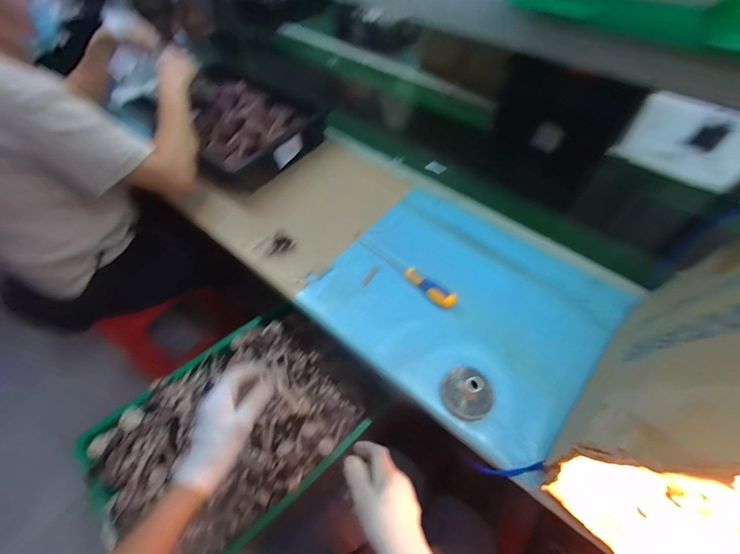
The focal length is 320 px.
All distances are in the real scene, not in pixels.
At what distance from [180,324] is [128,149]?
0.85 meters

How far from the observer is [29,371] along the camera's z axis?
1.18 m

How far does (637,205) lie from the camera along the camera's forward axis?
0.73 metres

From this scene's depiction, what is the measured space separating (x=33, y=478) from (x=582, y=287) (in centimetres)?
186.3

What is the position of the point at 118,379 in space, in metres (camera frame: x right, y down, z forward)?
(-0.998, 0.408, 1.258)

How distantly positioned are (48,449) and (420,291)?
156.3 cm

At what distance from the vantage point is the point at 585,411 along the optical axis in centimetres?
42.8

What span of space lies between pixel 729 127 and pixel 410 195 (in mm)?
848

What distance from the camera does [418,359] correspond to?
55.4cm

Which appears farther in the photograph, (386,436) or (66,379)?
(66,379)

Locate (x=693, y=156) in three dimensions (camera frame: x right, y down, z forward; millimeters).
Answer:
(858, -319, 840)

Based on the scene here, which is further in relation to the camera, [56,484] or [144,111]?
[56,484]

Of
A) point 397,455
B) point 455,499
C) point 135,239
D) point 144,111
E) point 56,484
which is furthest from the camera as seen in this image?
point 56,484

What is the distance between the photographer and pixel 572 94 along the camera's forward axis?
738 millimetres

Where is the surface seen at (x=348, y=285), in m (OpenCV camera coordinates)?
(-0.042, 0.017, 0.612)

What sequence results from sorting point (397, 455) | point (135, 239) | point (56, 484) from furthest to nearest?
point (56, 484)
point (135, 239)
point (397, 455)

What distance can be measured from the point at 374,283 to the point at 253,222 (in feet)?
1.02

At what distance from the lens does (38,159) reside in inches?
22.73

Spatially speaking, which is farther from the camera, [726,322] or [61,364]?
[61,364]

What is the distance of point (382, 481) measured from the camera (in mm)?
413

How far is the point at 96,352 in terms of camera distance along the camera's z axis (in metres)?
1.20

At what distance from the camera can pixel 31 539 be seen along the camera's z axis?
1.04 metres

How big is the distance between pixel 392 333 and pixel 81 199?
0.68 metres
